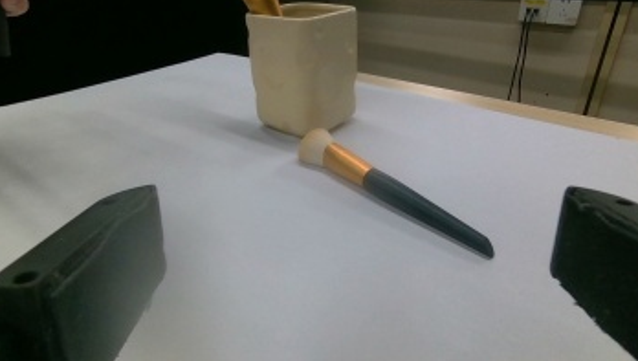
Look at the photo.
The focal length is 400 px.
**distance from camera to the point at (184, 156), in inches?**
13.8 in

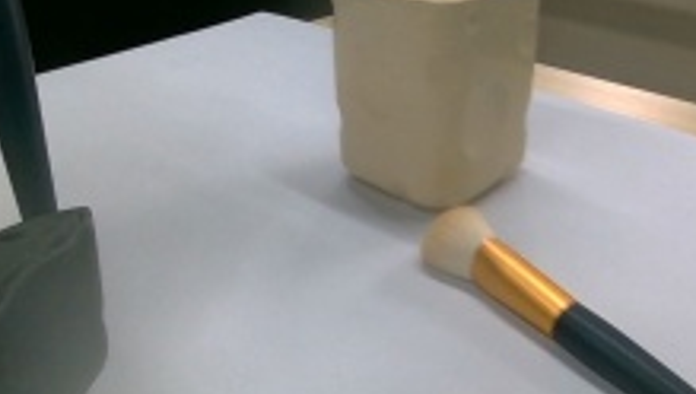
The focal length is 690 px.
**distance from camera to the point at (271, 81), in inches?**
20.3 in

